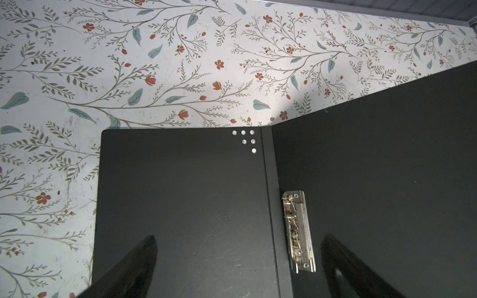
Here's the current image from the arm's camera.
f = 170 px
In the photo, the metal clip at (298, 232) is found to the right of the gripper.
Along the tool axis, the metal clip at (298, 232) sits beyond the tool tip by 10.1 centimeters.
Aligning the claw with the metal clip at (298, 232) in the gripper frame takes 8.7 centimeters to the right and 11.8 centimeters down.
